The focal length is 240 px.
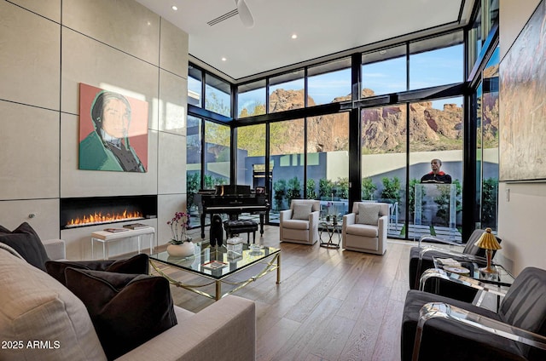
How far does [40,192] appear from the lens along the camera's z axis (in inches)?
126

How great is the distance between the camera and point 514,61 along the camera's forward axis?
204 centimetres

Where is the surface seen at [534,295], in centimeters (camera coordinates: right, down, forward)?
(145, 64, 135)

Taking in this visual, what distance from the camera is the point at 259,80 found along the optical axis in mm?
7043

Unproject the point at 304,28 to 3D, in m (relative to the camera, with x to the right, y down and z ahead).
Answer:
(0.61, -2.97, 4.74)

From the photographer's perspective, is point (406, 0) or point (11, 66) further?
point (406, 0)

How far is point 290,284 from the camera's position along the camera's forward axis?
9.96 ft

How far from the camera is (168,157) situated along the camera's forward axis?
15.8 feet

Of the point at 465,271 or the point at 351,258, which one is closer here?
the point at 465,271

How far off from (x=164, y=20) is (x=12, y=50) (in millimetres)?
2487

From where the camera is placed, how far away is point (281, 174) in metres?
6.83

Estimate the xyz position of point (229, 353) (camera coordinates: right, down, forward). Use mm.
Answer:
(-199, 801, 1120)

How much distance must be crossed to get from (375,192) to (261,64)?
4276 millimetres

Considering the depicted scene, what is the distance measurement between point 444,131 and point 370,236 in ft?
9.04

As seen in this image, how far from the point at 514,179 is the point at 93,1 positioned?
18.8 feet

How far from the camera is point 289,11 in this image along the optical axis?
4254 mm

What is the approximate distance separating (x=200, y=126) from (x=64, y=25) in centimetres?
324

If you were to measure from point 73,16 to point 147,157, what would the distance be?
2235mm

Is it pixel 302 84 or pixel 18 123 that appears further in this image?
pixel 302 84

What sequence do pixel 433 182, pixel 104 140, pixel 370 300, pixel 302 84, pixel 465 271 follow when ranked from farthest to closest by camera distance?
1. pixel 302 84
2. pixel 433 182
3. pixel 104 140
4. pixel 370 300
5. pixel 465 271

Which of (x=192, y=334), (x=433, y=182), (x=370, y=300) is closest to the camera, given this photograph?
(x=192, y=334)

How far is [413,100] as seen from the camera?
5082 mm

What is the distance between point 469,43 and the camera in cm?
452
